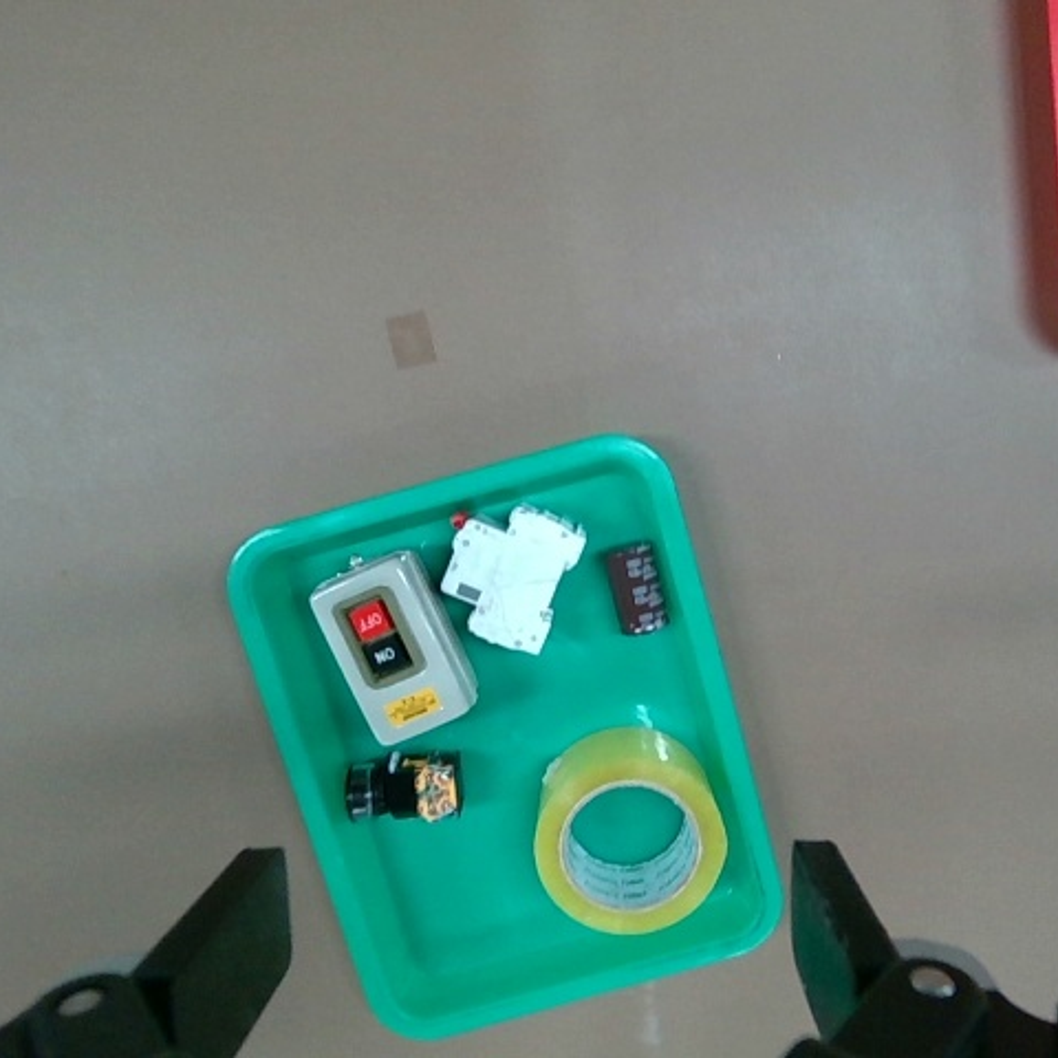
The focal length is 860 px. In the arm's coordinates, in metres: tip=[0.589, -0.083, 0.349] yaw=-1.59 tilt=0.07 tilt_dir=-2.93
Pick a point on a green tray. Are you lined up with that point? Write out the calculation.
Green tray: at (461, 942)
Spot straight below the gripper: (570, 559)
Gap right in the picture ~ -0.076 m
Gap up in the picture ~ -0.257 m
Picture right, in the arm's axes = (cos(yaw), sin(yaw)) = (cos(-1.59), sin(-1.59)) = (-0.019, -1.000)
Picture up, in the arm's axes = (-sin(yaw), cos(yaw)) = (1.000, -0.019)
Move = gap right * picture right + gap up * picture up = -0.076 * (-0.019, -1.000) + (-0.257) * (1.000, -0.019) = (-0.256, 0.081) m
Target = tip + move = (0.589, -0.083) + (-0.256, 0.081) = (0.333, -0.002) m
Length of the move = sqrt((-0.256)**2 + 0.081**2) = 0.269 m
Lined up (within 0.02 m)? 0.269 >= 0.02, so no
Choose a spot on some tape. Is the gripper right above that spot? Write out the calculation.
Tape: at (646, 893)
Spot straight below the gripper: (570, 559)
Gap right in the picture ~ 0.042 m
Gap up in the picture ~ -0.205 m
Picture right, in the arm's axes = (cos(yaw), sin(yaw)) = (cos(-1.59), sin(-1.59)) = (-0.019, -1.000)
Picture up, in the arm's axes = (-sin(yaw), cos(yaw)) = (1.000, -0.019)
Move = gap right * picture right + gap up * picture up = 0.042 * (-0.019, -1.000) + (-0.205) * (1.000, -0.019) = (-0.206, -0.038) m
Target = tip + move = (0.589, -0.083) + (-0.206, -0.038) = (0.383, -0.121) m
Length of the move = sqrt((-0.206)**2 + (-0.038)**2) = 0.209 m
Lined up (within 0.02 m)? 0.209 >= 0.02, so no
